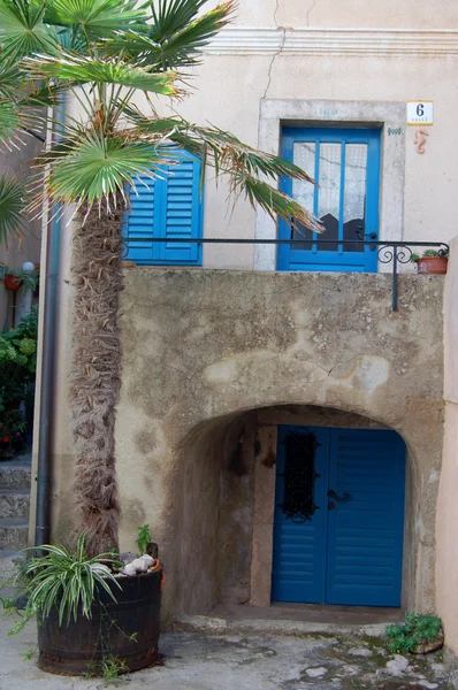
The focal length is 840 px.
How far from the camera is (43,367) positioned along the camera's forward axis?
7527 millimetres

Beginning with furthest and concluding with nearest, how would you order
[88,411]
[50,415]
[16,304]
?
1. [16,304]
2. [50,415]
3. [88,411]

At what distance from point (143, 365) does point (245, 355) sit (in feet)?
2.82

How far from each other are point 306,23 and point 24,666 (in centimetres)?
603

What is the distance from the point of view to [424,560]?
6801 millimetres

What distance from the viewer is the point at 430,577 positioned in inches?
267

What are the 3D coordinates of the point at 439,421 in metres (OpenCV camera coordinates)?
(1.70, 0.62, 6.79)

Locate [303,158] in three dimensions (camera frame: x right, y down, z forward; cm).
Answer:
(72, -180, 809)

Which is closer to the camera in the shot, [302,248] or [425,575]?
[425,575]

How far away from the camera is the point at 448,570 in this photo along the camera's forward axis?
6.40m

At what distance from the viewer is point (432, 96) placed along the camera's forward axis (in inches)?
307

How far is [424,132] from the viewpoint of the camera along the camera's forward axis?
25.4 ft

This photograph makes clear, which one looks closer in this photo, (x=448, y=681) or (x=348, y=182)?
(x=448, y=681)

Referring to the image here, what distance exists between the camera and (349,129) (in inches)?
317

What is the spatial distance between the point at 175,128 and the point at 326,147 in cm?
277

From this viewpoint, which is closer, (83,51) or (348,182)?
(83,51)

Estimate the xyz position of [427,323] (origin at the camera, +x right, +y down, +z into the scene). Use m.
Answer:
(1.60, -0.17, 6.76)

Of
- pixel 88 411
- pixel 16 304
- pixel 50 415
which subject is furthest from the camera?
pixel 16 304

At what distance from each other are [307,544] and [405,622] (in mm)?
2619

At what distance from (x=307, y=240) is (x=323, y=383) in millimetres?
1173

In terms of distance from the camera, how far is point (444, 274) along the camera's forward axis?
681 cm

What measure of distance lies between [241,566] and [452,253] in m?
4.29

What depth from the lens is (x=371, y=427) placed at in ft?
29.5
